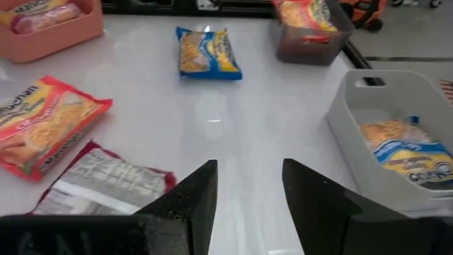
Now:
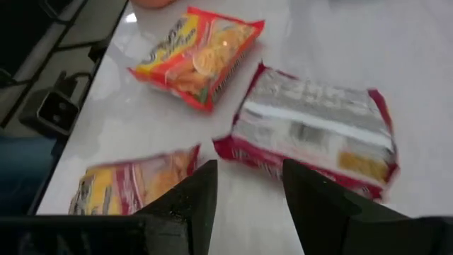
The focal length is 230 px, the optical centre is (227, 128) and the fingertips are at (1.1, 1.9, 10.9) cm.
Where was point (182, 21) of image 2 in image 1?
[32, 89]
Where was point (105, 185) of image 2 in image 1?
out of view
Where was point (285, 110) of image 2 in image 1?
[88, 189]
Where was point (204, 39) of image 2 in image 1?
[48, 110]
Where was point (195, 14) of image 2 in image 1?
[49, 84]
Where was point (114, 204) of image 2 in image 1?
out of view
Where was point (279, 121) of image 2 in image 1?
[81, 199]
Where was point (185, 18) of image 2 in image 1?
[38, 86]
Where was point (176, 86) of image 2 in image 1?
[2, 157]
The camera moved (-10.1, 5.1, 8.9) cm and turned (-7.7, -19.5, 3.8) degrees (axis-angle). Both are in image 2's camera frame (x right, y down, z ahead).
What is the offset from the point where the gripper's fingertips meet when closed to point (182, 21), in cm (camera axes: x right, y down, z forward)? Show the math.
In image 1: (32, 89)
Lens distortion: small
Corrected for the turn = (32, 89) rotated by (7.7, 19.5, -3.8) degrees = (134, 75)
Disparity in y = 75 - 21 = 54 px
Pixels from centre = 75 - 128 = -53 px
Depth = (focal length * move down - pixels from centre * move ahead) / disparity = (230 * 5.1 - (-53) * 8.9) / 54 = (1173 - (-471.7)) / 54 = 1644.7 / 54 = 30.5 cm
Right of the camera ~ -6.1 cm
Down from the camera ~ -14.3 cm
From the fingertips = (right, down, depth) - fingertips = (-6.1, -14.3, 30.5) - (1.1, 1.9, 10.9) = (-7.2, -16.2, 19.6) cm
Would closing now pinch that exact spot? no
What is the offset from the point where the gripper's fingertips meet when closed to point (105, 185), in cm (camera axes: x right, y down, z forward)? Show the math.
In image 1: out of view, so can't triangulate
Depth by eye ~ 18.7 cm
Right of the camera ~ -10.1 cm
Down from the camera ~ 4.6 cm
From the fingertips = (right, down, depth) - fingertips = (-10.1, 4.6, 18.7) - (1.1, 1.9, 10.9) = (-11.2, 2.7, 7.8) cm
Would closing now pinch that exact spot? no
